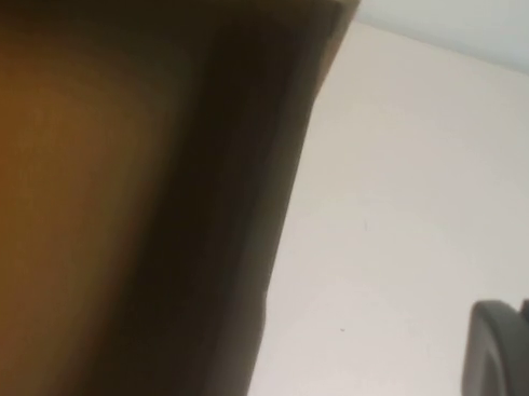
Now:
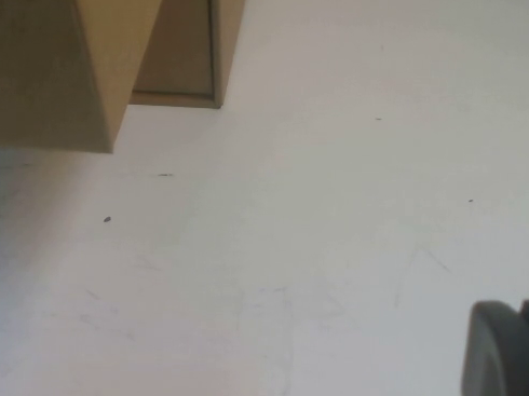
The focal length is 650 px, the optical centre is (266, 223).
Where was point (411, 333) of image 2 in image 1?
out of view
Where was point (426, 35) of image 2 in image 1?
[412, 234]
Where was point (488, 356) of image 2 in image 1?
on the gripper
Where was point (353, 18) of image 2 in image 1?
[356, 195]
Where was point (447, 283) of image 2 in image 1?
out of view
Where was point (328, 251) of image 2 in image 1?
out of view
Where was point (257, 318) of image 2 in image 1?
out of view
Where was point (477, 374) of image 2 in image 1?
on the gripper
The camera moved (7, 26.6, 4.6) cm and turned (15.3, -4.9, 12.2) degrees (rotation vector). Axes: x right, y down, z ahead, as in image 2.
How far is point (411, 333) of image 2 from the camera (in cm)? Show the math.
In image 1: out of view, so can't triangulate
Depth ≈ 27.5 cm
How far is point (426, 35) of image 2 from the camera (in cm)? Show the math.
In image 1: (412, 234)
Lens distortion: small
Corrected for the turn = (412, 234) rotated by (-15.3, 4.9, -12.2) degrees = (496, 374)
Parallax in y = 374 − 35 = 339 px
Pixels from centre = 374 − 223 = 151 px
Depth = (focal length × move down − pixels from centre × move ahead) / parallax = (650 × 26.6 − 151 × 4.6) / 339 = (17290 − 694.6) / 339 = 16595.4 / 339 = 49.0 cm
